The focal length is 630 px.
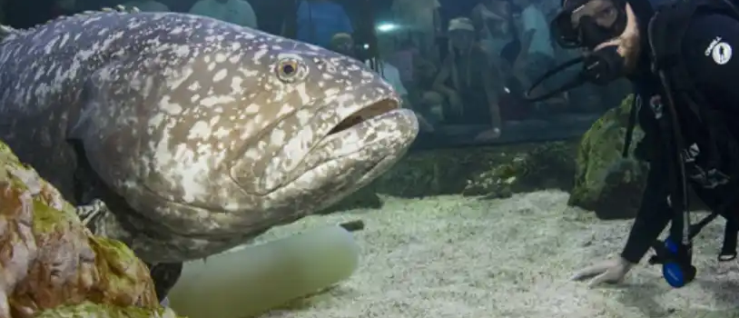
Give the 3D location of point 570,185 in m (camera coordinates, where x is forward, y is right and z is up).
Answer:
(7.38, 2.35, -0.31)

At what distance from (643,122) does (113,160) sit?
2654mm

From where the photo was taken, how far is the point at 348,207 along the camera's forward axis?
293 inches

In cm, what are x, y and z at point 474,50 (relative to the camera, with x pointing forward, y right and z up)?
(925, 153, 158)

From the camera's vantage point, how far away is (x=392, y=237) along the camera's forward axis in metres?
5.67

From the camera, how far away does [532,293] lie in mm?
3613

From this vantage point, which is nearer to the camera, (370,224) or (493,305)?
(493,305)

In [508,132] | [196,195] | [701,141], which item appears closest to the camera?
[196,195]

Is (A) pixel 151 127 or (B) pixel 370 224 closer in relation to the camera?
(A) pixel 151 127

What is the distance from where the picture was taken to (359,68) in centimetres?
206

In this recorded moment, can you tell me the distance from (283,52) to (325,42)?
23.0 ft

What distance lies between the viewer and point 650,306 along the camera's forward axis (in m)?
3.23

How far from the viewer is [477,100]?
28.8ft

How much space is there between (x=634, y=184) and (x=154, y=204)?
4.85m

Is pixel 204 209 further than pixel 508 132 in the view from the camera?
No

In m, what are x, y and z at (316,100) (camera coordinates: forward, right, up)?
(1.98, -0.16, 0.18)

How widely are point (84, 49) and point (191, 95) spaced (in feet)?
1.83

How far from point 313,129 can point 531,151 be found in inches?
251

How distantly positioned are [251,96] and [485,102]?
7045 millimetres

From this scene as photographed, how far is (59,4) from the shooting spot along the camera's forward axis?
334 inches

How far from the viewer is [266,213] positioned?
2005 mm

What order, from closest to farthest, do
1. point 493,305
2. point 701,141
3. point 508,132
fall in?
point 701,141 → point 493,305 → point 508,132

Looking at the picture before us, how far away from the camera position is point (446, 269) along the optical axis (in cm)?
442
